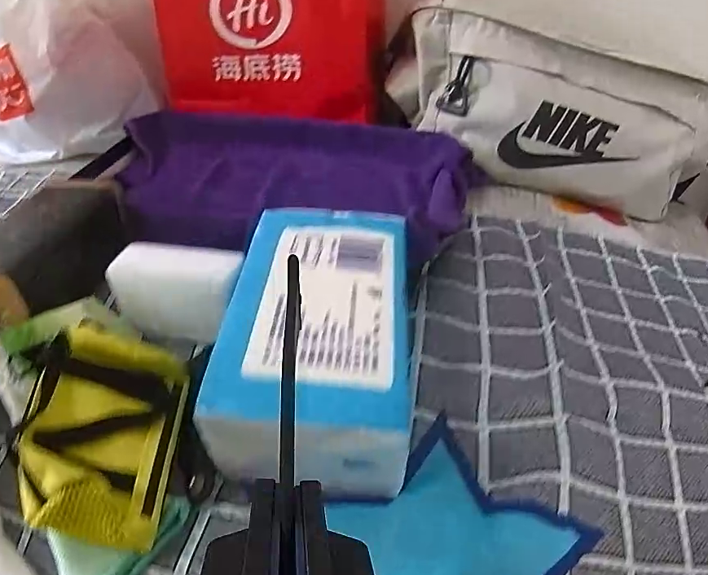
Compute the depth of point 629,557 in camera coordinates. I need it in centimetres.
Point 629,557 sits about 19.2 cm away.
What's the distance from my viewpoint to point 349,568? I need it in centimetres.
It's about 8.1 cm away.
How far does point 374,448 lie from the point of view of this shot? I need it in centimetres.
The depth is 19.6 cm.
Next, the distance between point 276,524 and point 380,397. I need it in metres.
Approximately 0.111 m.
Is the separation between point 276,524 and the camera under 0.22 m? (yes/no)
yes
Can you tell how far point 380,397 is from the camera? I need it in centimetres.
Maybe 19.9 cm.
